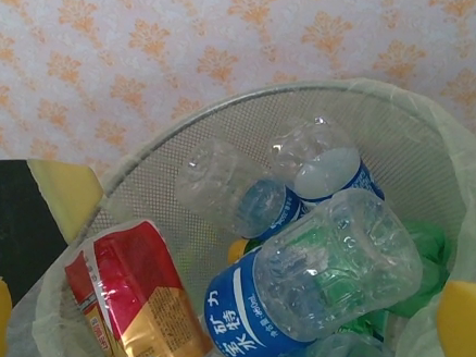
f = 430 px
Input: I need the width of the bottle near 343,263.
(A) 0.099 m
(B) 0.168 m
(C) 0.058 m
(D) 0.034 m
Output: (C) 0.058 m
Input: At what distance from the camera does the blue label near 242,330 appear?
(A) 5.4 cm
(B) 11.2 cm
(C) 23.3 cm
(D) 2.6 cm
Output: (C) 23.3 cm
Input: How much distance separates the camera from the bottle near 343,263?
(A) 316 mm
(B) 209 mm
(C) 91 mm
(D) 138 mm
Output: (B) 209 mm
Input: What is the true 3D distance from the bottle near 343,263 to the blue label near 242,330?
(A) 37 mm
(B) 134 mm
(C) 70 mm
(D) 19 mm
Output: (C) 70 mm
